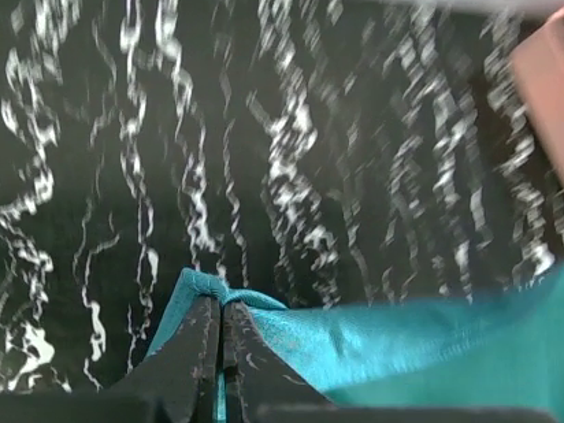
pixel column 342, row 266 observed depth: 59.1 centimetres
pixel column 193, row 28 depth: 59.5 centimetres
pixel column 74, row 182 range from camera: 49.9 centimetres
